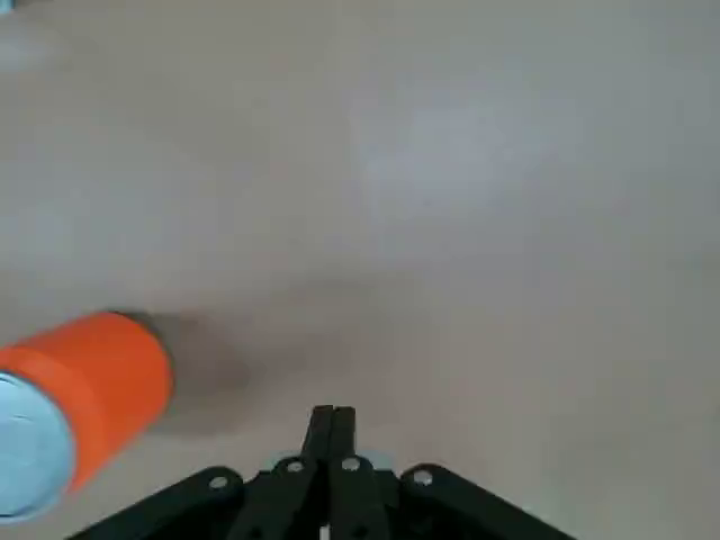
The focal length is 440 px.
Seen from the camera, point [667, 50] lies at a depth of 21.5 inches.
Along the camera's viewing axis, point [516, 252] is 23.3 inches out.
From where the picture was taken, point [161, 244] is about 23.9 inches away.
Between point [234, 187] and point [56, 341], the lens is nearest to point [56, 341].
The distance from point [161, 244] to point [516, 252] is 19.4 inches.
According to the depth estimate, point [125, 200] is 23.7 inches from the camera.
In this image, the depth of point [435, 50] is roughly 22.0 inches.
